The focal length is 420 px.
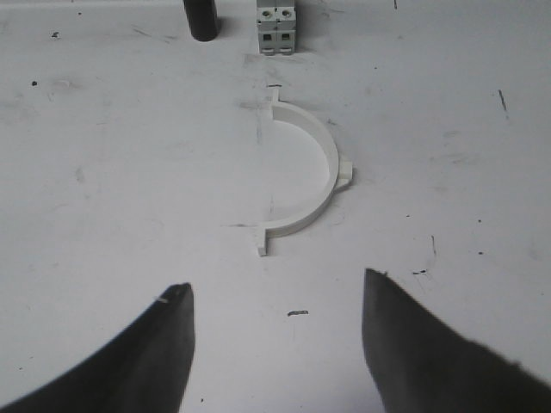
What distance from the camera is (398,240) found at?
0.335 meters

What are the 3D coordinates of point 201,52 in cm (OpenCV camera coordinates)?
(-7.2, -14.5, 43.0)

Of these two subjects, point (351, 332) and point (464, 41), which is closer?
point (351, 332)

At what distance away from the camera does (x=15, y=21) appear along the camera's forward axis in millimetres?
458

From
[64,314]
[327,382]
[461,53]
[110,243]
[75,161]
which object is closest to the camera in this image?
[327,382]

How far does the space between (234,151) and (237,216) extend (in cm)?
6.3

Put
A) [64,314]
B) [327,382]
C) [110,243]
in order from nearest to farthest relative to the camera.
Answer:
[327,382]
[64,314]
[110,243]

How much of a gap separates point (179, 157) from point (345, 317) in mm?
196

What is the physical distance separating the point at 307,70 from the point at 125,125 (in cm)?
18.1

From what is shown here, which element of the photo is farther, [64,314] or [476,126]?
[476,126]

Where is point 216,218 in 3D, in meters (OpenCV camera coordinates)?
(-0.047, 0.018, 0.350)

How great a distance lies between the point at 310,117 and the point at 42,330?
270mm

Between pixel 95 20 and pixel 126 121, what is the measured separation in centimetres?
14.2

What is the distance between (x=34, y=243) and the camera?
0.345m

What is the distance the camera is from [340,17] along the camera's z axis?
0.445 m

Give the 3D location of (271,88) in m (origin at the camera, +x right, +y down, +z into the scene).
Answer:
(-0.001, -0.104, 0.408)

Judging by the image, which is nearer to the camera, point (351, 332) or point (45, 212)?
point (351, 332)

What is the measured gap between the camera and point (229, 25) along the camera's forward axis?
0.446 m

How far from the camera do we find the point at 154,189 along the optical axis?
0.363 m

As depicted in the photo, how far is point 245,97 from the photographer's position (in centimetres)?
40.4

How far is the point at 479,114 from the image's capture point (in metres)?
0.386

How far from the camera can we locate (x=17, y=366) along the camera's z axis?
0.302m
